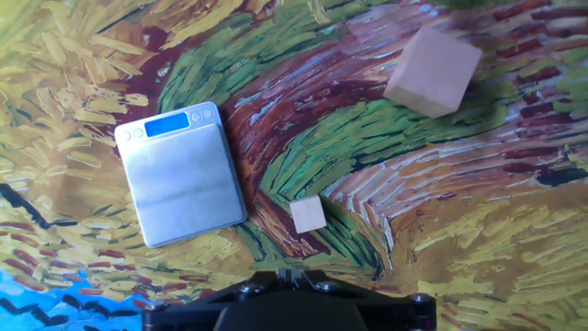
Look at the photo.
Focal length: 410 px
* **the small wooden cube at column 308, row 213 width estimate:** 2.9 cm.
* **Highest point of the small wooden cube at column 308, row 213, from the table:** 2.6 cm.
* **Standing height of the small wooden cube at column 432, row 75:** 5.9 cm.
